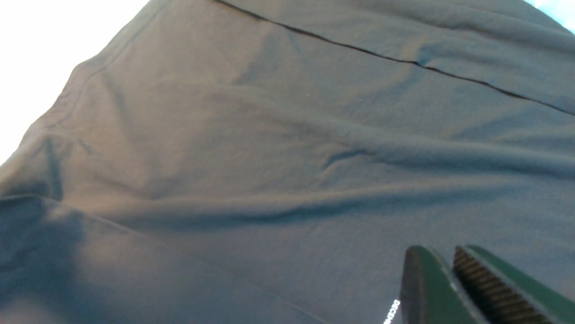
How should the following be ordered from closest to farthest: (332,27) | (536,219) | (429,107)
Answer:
(536,219) < (429,107) < (332,27)

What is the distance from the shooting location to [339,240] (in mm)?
347

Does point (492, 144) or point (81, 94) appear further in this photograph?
point (81, 94)

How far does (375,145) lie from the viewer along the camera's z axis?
38.4 cm

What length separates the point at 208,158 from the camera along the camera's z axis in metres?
0.409

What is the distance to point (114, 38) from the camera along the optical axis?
1.754ft

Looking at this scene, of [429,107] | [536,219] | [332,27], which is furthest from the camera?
[332,27]

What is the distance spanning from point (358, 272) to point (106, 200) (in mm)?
255

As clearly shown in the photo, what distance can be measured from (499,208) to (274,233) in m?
0.192

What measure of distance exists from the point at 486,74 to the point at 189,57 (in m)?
0.331

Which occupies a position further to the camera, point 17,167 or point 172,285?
point 17,167

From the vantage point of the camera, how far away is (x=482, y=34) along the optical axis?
1.447 feet

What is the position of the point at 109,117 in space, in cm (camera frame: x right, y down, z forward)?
(-21.0, -5.9, 46.1)

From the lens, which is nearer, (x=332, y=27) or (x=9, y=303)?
(x=9, y=303)

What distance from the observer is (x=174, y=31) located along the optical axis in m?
0.520

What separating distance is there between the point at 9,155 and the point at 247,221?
0.995ft

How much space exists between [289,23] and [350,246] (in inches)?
11.14

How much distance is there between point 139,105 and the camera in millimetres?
464

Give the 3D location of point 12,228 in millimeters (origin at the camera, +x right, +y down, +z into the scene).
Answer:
(-282, 58, 406)

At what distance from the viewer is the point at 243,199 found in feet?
1.244

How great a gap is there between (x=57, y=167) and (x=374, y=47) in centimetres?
36.4

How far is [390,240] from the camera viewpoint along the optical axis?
1.122ft

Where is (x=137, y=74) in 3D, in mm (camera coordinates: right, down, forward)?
(-191, -114, 493)
